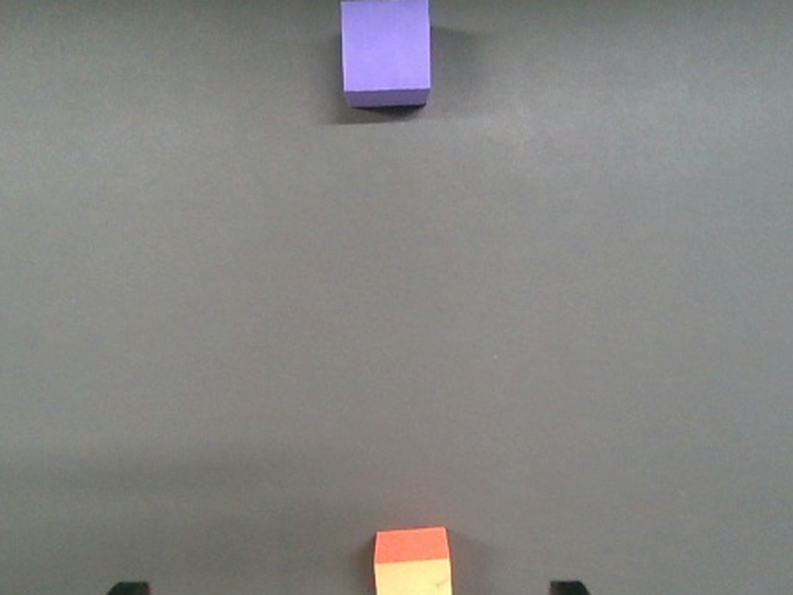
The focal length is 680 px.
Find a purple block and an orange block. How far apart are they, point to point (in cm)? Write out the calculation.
Purple block: at (388, 51), depth ~ 47.2 cm
Orange block: at (413, 583), depth ~ 55.0 cm
Gap in the image plane ~ 39.6 cm
Depth gap = 55.0 - 47.2 = 7.8 cm
Straight-line distance = sqrt(gap in the image plane**2 + depth gap**2) = sqrt(39.6**2 + 7.8**2) = 40.4 cm
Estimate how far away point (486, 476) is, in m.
0.585
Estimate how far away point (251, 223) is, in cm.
55.0
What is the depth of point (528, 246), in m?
0.549
